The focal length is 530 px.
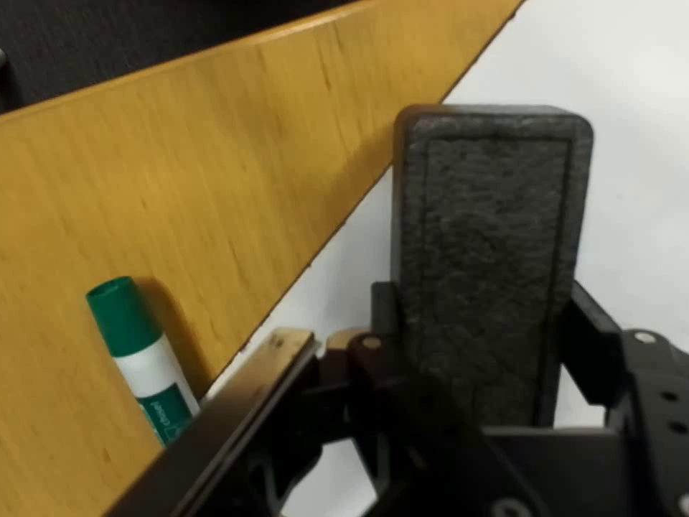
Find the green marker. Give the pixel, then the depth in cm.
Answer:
(150, 366), 18.5 cm

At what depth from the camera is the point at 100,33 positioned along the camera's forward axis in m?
0.914

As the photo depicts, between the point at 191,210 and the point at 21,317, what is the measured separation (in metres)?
0.082

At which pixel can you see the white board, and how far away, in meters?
[681, 179], 0.166 meters

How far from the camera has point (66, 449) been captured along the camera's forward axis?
232 millimetres

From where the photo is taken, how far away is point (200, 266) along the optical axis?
0.196m

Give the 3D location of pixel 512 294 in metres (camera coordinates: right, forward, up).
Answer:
(0.048, 0.147, -0.010)

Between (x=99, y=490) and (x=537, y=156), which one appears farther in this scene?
(x=99, y=490)

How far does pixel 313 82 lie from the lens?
169 mm

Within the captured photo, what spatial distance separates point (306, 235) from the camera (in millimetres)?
188

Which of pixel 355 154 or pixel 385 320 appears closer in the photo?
pixel 385 320

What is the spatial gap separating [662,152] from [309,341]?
5.14 inches

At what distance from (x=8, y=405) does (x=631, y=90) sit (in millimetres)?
261

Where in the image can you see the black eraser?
[491,222]

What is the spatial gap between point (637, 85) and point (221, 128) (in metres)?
0.133

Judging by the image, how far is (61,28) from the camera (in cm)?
92.0

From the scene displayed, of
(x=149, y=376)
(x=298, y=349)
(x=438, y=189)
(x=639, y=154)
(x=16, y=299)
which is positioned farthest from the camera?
(x=16, y=299)

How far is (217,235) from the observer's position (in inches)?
7.53

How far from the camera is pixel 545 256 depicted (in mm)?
143

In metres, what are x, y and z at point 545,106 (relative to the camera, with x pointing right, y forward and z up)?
(0.059, 0.152, 0.045)
